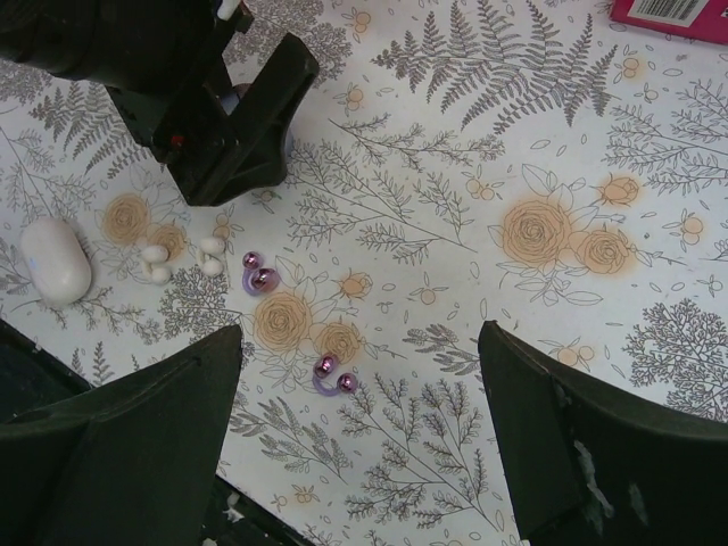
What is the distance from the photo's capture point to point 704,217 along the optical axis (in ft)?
0.852

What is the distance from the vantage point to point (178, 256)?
0.320 meters

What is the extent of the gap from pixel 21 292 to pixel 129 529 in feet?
1.129

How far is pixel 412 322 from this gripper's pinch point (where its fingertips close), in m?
0.137

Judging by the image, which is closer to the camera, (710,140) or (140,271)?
(710,140)

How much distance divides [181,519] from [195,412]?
2.4cm

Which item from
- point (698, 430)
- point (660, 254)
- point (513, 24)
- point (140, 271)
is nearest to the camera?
point (698, 430)

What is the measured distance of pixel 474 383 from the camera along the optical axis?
27.0cm

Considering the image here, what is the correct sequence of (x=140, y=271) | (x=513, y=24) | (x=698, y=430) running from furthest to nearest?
(x=140, y=271)
(x=513, y=24)
(x=698, y=430)

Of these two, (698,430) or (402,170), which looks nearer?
(698,430)

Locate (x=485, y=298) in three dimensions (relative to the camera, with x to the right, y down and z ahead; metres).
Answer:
(0.075, 0.013, 0.276)

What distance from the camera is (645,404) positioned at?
0.084 m

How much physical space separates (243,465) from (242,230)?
0.158 meters

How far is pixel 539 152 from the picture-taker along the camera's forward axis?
0.283 meters

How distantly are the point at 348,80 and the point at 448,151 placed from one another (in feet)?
0.296

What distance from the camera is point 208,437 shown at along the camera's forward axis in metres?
0.118

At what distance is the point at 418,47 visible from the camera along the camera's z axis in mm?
309

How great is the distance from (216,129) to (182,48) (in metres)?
0.037

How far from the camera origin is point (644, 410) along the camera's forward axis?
80mm

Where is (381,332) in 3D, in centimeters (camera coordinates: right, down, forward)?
(1.1, 3.5, 28.5)

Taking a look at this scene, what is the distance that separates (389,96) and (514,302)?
162 mm

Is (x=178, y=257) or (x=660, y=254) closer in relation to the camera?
(x=660, y=254)

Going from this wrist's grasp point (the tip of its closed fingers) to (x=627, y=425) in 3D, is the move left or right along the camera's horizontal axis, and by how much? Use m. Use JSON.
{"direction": "right", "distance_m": 0.042}

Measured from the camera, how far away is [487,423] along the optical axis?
10.46 inches

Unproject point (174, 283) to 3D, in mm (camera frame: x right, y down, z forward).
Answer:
(-135, 4, 317)

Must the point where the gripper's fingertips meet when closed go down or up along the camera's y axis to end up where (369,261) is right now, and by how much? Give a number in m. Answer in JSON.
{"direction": "up", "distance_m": 0.030}

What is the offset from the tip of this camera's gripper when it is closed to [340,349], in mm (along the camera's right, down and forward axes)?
(-14, 27, 139)
